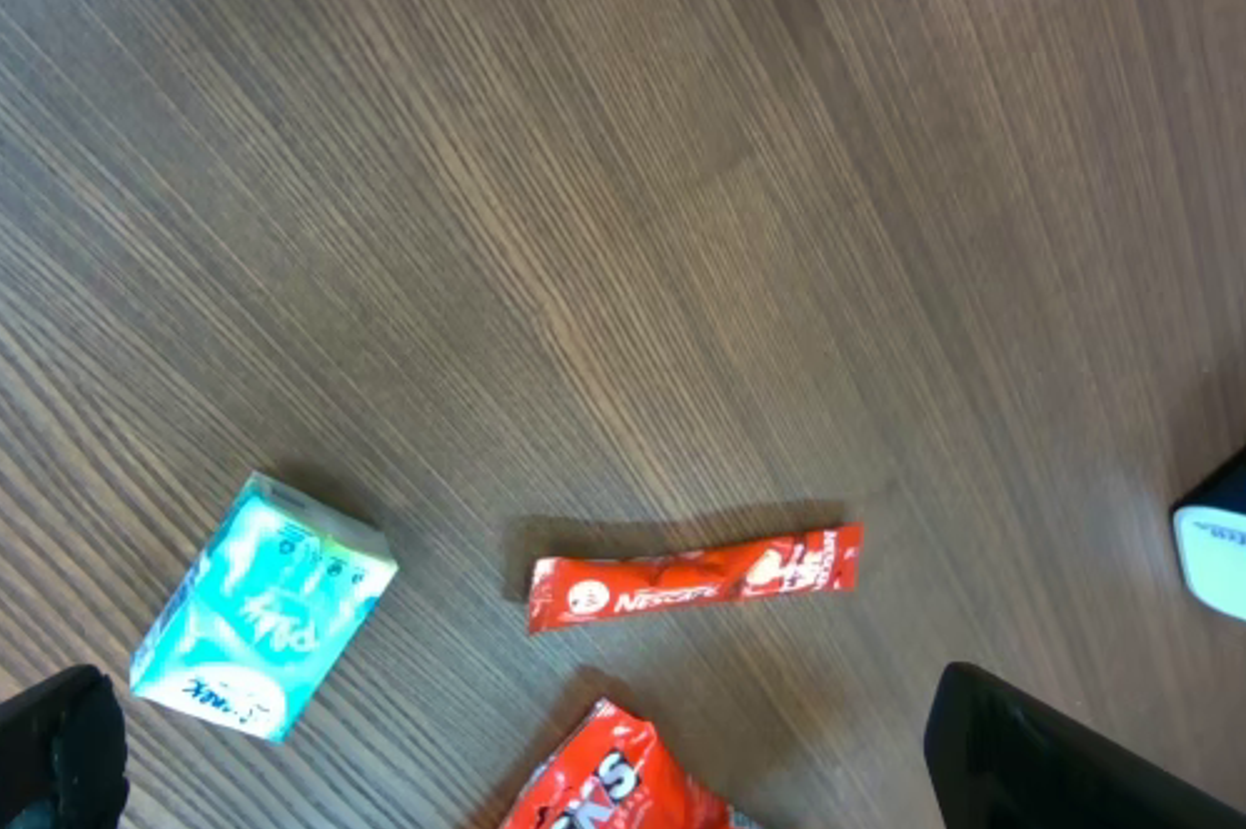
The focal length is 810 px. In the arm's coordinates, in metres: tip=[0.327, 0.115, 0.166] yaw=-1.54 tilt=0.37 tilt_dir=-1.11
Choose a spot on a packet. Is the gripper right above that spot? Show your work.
Packet: pixel (583, 588)
Spot straight below the gripper: (333, 368)
Gap right in the picture ≈ 0.082 m
Gap up in the picture ≈ -0.085 m
Picture right, in the arm's axes = (cos(yaw), sin(yaw)) = (cos(-1.54), sin(-1.54)) = (0.031, -1.000)
Picture up, in the arm's axes = (-sin(yaw), cos(yaw)) = (1.000, 0.031)
Move = gap right × picture right + gap up × picture up = 0.082 × (0.031, -1.000) + (-0.085) × (1.000, 0.031) = (-0.082, -0.085) m
Target = tip + move = (0.327, 0.115) + (-0.082, -0.085) = (0.245, 0.030) m
Distance to move = √((-0.082)² + (-0.085)²) = 0.118 m
Lined up (within 0.02 m)? 0.118 ≥ 0.02, so no
